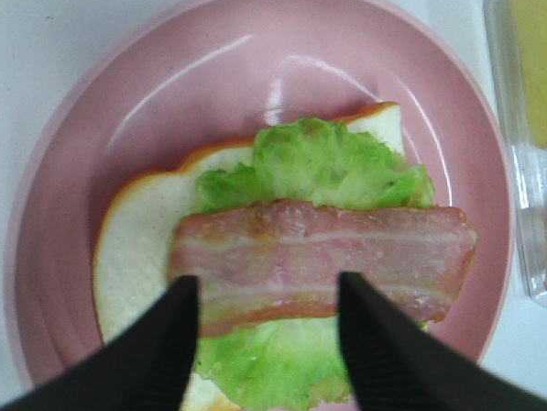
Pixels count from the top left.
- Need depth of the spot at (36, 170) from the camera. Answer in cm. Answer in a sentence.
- From the lens, the spot at (36, 170) is about 13.7 cm away.
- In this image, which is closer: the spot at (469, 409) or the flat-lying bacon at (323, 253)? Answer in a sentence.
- Of the spot at (469, 409) and the flat-lying bacon at (323, 253), the lower depth value goes to the spot at (469, 409).
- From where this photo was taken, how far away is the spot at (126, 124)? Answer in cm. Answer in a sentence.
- The depth of the spot at (126, 124) is 16.0 cm.
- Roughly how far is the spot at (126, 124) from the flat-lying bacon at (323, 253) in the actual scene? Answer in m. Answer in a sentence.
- The spot at (126, 124) and the flat-lying bacon at (323, 253) are 0.085 m apart.
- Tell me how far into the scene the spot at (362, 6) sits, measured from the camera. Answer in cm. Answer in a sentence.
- The spot at (362, 6) sits 16.9 cm from the camera.
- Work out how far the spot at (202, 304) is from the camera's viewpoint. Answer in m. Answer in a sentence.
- The camera is separated from the spot at (202, 304) by 0.151 m.
